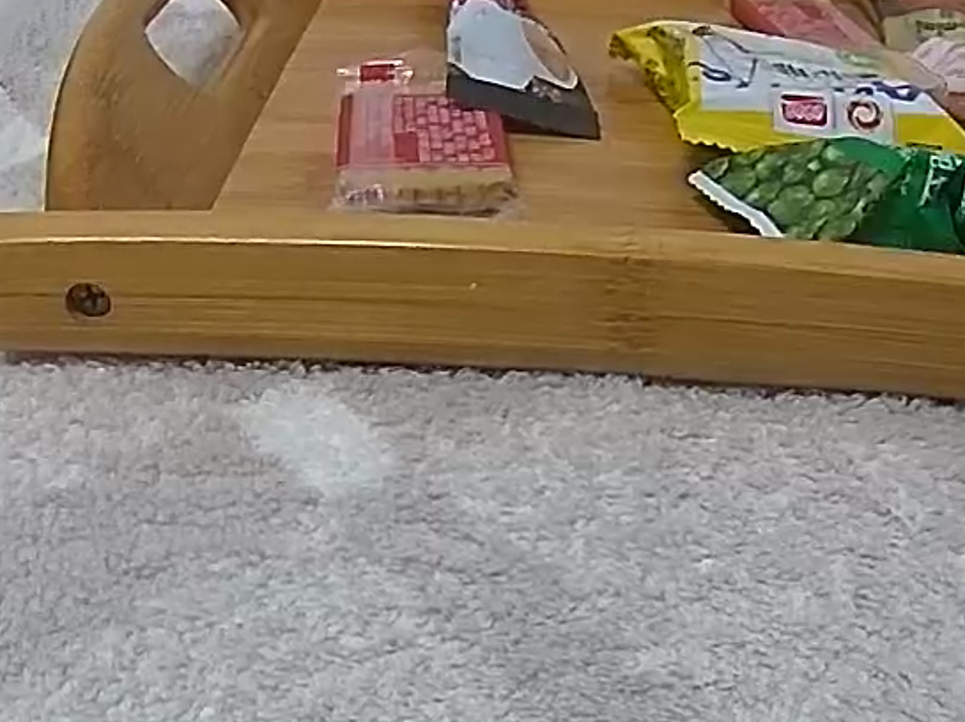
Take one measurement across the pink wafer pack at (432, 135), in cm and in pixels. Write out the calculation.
Actual span ~ 3.7 cm
Edge pixels: (334, 133), (507, 138)
Span in the image = sqrt((507 - 334)**2 + (138 - 133)**2) = 173 px
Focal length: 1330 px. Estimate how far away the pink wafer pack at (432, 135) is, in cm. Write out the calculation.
Distance = focal length * actual span / span in the image = 1330 * 3.7 / 173 = 28.4 cm
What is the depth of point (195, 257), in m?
0.214
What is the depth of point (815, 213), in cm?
23.1
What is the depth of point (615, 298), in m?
0.215
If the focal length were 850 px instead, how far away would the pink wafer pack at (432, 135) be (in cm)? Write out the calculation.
Distance = focal length * actual span / span in the image = 850 * 3.7 / 173 = 18.2 cm
